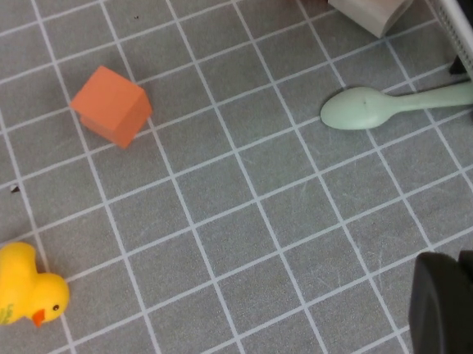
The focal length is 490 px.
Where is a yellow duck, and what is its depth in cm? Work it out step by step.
Position in the image: (29, 292)
Endpoints: (34, 248), (34, 324)
Apparent span = 324 - 248 = 76 px
Physical span: about 4.7 cm
Depth = focal length * physical span / apparent span = 490 * 4.7 / 76 = 30.3 cm
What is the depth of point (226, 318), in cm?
34.2
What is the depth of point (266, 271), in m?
0.353
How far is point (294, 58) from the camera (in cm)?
41.2
